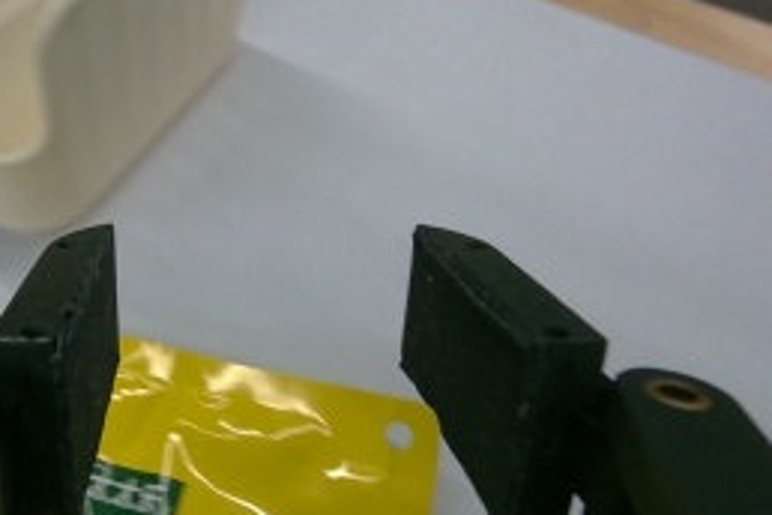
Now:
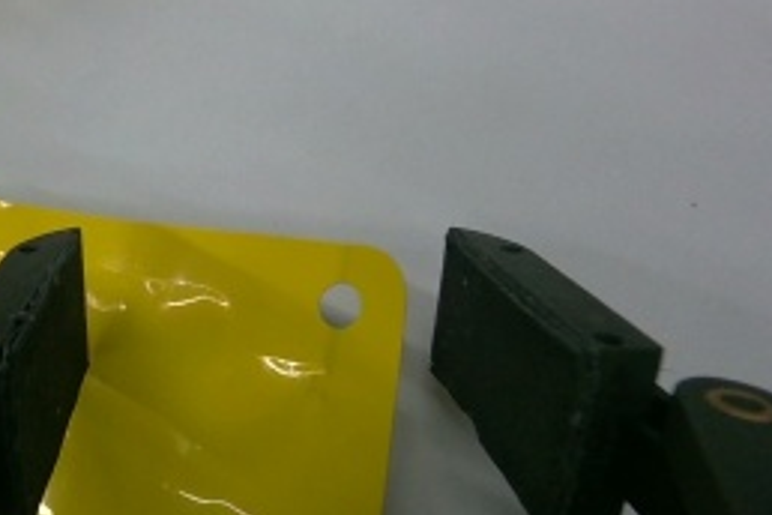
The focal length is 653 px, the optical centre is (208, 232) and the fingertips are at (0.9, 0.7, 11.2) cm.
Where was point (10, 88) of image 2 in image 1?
[151, 251]
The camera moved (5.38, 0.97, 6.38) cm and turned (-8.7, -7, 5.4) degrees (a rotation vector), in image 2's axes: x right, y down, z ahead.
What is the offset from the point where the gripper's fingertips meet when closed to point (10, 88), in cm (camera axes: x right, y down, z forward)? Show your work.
Match in image 1: (151, 251)
Lens distortion: small
Corrected for the turn = (151, 251) rotated by (8.7, 7, -5.4) degrees = (228, 153)
Disparity in x = 228 − 10 = 218 px
Pixels from centre = 228 − 208 = 20 px
Depth = (focal length × move right − pixels from centre × move ahead) ÷ disparity = (653 × 5.38 − 20 × 6.38) ÷ 218 = (3513.14 − 127.6) ÷ 218 = 3385.54 ÷ 218 = 15.5 cm
Right of the camera = (x − centre x) × depth ÷ focal length = (10 − 208) × 15.5 ÷ 653 = -4.7 cm
Down from the camera = (y − centre y) × depth ÷ focal length = (88 − 232) × 15.5 ÷ 653 = -3.4 cm
From the fingertips = (right, down, depth) − fingertips = (-4.7, -3.4, 15.5) − (0.9, 0.7, 11.2) = (-5.6, -4.1, 4.3) cm
Would closing now pinch that exact spot? no
